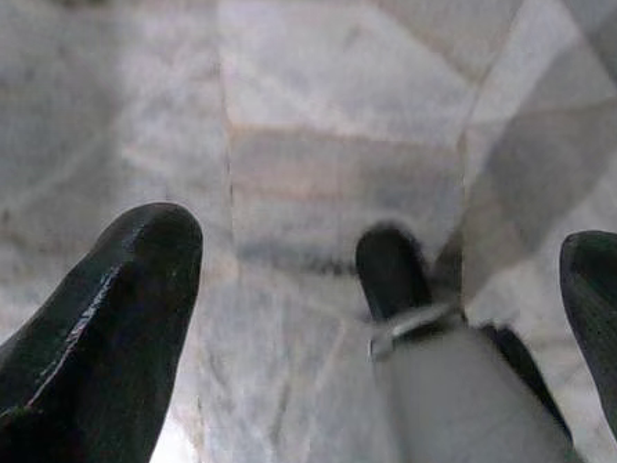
**Question:** If I drew a straight line from the surface at [0, 155] to the surface at [116, 263], how long would it be?
**Answer:** Just about 735 mm.

**Question:** I need to know which is nearer the camera, the surface at [372, 8] or the surface at [598, 347].
**Answer:** The surface at [598, 347] is the nearer one.

**Question:** distance the surface at [501, 35] and the surface at [298, 126]
**Answer:** Estimated: 257 mm.

**Question:** Work out whether the surface at [0, 155] or the surface at [501, 35] is the more distant one.
**Answer:** That would be the surface at [0, 155].

**Question:** Is the surface at [116, 263] at less than 170 mm from the camera?
**Answer:** yep

**Question:** How far does the surface at [298, 126] lie from the point of view of this shot?
**Answer:** Roughly 660 mm from the viewpoint.

